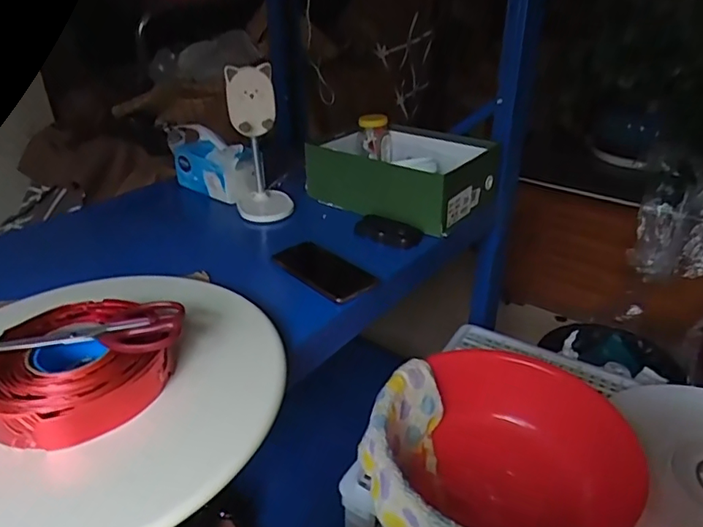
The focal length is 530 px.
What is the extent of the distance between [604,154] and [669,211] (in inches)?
13.42

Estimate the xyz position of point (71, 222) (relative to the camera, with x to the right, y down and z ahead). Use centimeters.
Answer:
(-62.6, -9.2, 118.4)

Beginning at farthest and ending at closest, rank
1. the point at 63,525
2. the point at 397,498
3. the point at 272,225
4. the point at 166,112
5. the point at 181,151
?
the point at 166,112, the point at 181,151, the point at 272,225, the point at 397,498, the point at 63,525

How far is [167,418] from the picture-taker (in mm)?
531

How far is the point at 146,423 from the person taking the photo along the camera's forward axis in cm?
52.3

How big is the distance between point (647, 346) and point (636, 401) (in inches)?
14.49

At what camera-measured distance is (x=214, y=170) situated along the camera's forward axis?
3.313 ft

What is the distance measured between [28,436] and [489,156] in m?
0.799

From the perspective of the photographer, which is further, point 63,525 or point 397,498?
point 397,498

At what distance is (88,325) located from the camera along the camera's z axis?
562 millimetres

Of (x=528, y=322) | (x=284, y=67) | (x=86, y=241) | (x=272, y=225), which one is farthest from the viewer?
(x=528, y=322)

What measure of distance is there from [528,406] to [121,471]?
1.863ft

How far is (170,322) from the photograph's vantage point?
1.790ft

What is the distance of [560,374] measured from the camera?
76.9cm

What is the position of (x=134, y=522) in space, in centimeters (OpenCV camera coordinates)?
(-17.5, 20.9, 42.6)

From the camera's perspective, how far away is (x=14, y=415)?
0.456 metres

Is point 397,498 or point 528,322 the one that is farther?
point 528,322

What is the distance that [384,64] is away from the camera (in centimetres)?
189.7

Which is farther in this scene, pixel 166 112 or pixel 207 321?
pixel 166 112

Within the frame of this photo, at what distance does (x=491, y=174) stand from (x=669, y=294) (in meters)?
0.759

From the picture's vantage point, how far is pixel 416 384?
2.506 ft

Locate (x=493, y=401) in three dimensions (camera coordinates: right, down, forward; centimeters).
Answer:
(21.6, 20.9, 80.5)

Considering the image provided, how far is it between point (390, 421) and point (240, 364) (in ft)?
0.763
